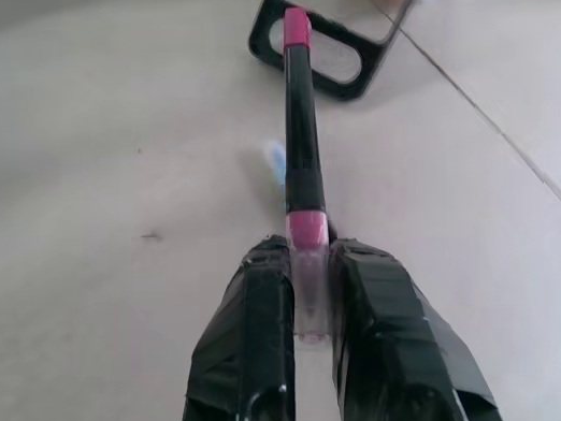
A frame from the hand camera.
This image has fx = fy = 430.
[request] distance camera the point at (198,396)
[inches]
[reply] Approximately 2.3 in.
[request] How far does the pink pen located at (300,135) lie from the point of view of this shot, in inches?
[reply] About 4.4 in.
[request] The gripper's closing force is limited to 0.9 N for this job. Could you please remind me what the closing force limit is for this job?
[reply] 0.9 N
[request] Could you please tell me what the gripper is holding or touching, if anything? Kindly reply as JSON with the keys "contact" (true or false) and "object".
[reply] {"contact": true, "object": "black and pink pen"}
[request] Relative to the camera, is the point at (505,207) farther off than the point at (337,374)? Yes or no?
[reply] yes
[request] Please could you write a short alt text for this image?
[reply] A black gripper holding a black and pink pen over a pale surface.
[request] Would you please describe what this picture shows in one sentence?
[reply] Two black-wrapped gripper fingers hold a black and pink pen with a clear end above a pale surface, with part of a black frame-like object at the top.
